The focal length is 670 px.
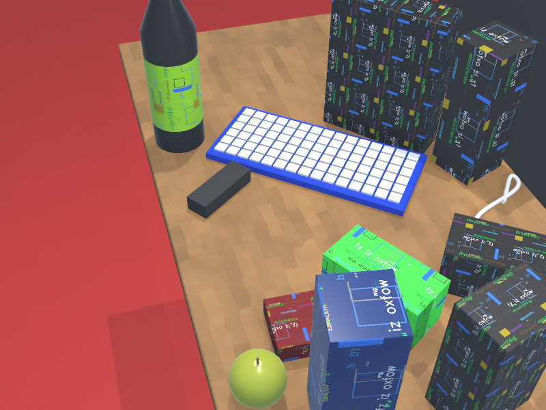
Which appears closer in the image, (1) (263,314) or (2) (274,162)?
(1) (263,314)

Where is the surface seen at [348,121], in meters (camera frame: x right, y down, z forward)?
(0.117, -0.130, 1.040)

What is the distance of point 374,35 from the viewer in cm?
92.2

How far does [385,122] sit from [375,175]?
100 mm

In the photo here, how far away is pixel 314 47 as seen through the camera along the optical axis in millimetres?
1231

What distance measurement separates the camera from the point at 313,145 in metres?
1.003

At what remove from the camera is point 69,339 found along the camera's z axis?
1737mm

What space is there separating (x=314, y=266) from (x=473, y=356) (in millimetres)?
278

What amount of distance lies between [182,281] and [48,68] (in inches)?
82.00

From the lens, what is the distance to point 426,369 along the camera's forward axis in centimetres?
74.2

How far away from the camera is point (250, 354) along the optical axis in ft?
2.266

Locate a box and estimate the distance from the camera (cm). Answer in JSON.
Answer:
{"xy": [390, 68], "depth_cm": 94.1}

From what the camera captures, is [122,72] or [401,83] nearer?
[401,83]

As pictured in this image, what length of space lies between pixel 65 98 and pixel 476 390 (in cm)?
219.7

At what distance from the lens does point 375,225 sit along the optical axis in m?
0.902

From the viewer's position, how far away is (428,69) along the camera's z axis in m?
0.908

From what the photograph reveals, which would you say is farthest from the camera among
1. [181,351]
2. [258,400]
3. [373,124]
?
[181,351]

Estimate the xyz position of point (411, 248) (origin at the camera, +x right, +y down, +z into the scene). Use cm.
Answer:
(18.1, 5.6, 87.3)

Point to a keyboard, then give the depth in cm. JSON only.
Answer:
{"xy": [321, 159], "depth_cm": 97.5}
